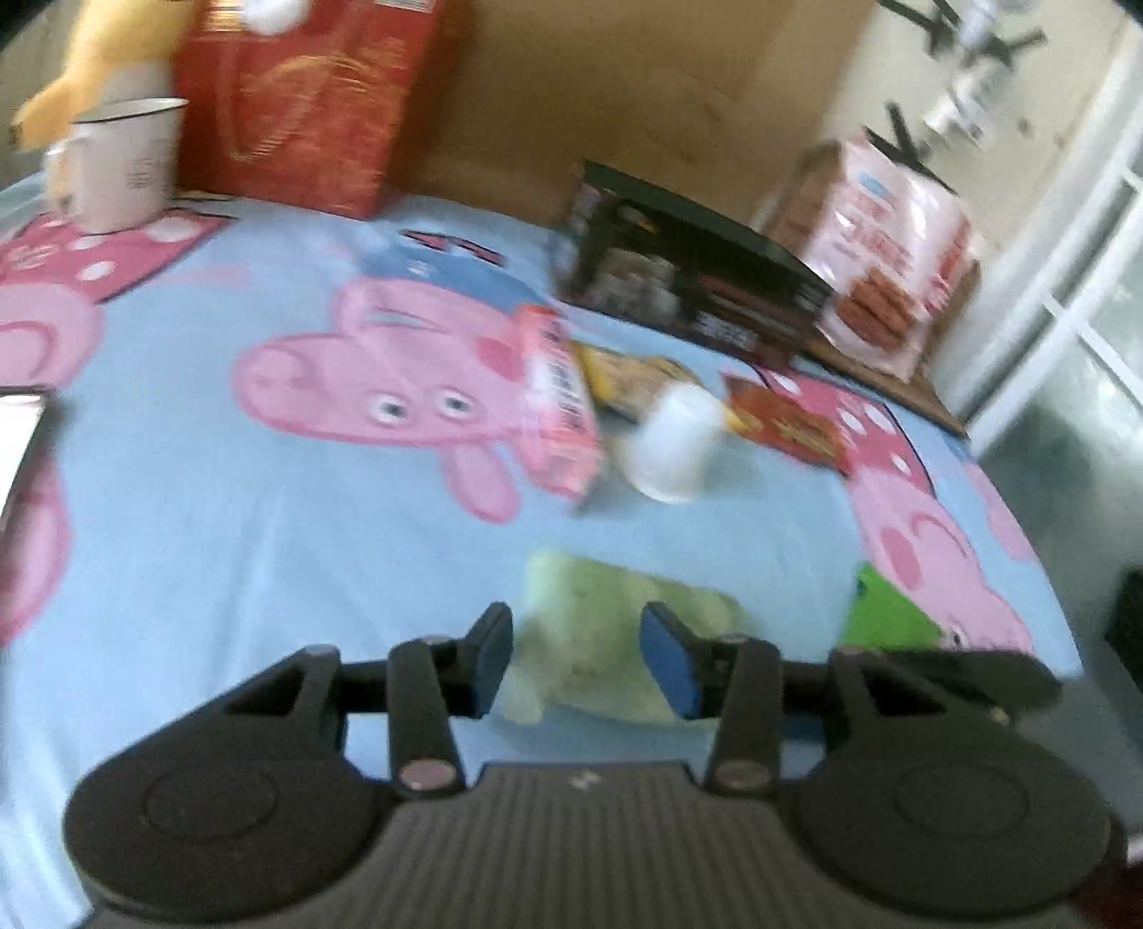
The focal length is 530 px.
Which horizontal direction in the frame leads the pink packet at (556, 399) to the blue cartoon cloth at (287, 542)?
Left.
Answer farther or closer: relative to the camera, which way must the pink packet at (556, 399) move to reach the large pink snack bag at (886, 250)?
Farther.
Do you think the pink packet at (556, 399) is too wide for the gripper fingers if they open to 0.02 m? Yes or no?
Yes.
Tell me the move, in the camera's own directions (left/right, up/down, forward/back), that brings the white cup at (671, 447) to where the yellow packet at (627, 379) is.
Left: 0.016 m, up: 0.037 m, forward: 0.033 m.
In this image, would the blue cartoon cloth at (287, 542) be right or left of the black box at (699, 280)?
Left.
